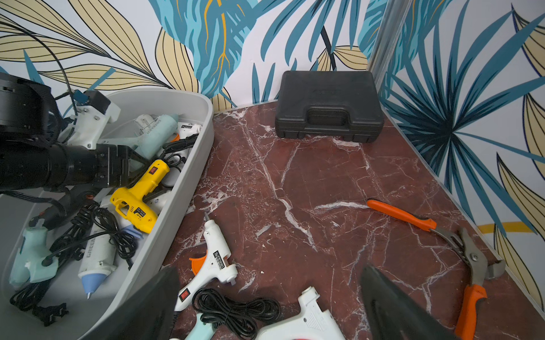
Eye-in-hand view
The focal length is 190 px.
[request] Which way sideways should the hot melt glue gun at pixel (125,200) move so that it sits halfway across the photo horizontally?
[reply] Right
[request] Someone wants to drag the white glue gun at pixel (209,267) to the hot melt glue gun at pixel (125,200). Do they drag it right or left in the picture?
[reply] Left
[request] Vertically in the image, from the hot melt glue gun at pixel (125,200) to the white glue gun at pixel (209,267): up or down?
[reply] Down
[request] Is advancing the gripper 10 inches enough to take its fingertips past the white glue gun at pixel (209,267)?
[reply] Yes
